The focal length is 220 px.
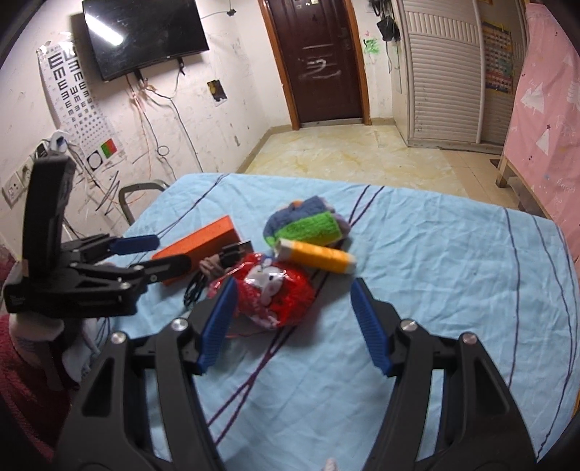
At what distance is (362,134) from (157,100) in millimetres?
1837

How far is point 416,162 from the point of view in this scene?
4.999ft

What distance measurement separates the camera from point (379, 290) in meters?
0.145

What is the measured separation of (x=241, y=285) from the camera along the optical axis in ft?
0.436

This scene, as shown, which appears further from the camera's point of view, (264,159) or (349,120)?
(349,120)

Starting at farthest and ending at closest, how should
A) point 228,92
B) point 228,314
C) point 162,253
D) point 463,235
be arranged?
point 228,92
point 162,253
point 463,235
point 228,314

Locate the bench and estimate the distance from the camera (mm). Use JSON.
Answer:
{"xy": [453, 275], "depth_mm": 135}

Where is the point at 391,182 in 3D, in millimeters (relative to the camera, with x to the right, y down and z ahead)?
(662, -314, 1407)

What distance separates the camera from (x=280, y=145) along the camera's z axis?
7.161 ft

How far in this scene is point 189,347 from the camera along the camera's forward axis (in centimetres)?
6.4

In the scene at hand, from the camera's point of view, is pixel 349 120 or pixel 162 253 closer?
pixel 162 253

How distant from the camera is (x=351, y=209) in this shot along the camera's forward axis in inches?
8.19

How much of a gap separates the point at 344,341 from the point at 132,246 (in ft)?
0.729

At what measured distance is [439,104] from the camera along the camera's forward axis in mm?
1337

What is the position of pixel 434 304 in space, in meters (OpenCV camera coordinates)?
(0.096, 0.052, 0.126)

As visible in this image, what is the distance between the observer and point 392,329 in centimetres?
7.3

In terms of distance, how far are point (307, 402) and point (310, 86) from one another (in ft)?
8.473

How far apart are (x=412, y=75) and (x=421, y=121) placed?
0.416 meters
